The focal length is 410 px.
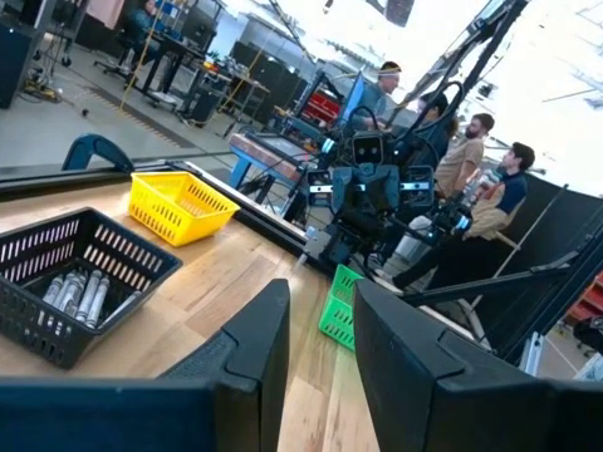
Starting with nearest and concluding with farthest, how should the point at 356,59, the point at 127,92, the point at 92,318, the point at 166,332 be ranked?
the point at 92,318
the point at 166,332
the point at 356,59
the point at 127,92

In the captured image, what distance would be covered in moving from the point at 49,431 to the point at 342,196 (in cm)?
56.9

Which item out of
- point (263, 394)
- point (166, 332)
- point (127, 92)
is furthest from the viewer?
point (127, 92)

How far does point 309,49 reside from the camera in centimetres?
480.5

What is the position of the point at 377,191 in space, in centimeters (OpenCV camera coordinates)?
(10.5, -4.8, 56.9)

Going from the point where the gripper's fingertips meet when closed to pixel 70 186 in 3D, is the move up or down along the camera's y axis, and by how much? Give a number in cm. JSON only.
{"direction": "up", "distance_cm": 7.2}

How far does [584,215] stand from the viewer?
10.397ft

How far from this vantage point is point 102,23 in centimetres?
502.5

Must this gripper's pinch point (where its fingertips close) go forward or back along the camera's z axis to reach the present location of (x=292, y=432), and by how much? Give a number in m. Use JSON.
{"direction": "forward", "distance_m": 0.244}

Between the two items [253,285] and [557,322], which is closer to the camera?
[253,285]

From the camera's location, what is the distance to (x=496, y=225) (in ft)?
11.310

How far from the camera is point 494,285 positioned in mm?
734

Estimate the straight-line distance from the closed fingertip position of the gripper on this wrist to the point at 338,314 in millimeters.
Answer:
439

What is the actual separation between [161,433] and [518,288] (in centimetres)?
80.8

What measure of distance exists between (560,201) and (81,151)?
373.8 cm

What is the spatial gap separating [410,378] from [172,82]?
5.867 metres

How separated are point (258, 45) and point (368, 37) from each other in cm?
129.8

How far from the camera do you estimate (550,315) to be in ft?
2.388

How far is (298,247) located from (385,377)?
27.30 inches

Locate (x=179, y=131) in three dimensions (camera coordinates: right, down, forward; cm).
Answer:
(-148.2, -114.6, 487.3)

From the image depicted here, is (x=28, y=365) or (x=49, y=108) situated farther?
(x=49, y=108)

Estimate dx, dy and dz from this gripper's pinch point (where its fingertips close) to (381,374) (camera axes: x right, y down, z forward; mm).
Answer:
(10, 10, -28)

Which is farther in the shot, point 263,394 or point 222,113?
point 222,113

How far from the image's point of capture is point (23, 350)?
0.922 ft

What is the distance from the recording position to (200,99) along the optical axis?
5.160 meters

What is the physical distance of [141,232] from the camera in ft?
1.721

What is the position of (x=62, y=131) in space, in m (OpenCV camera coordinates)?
(-1.885, -0.747, 3.126)
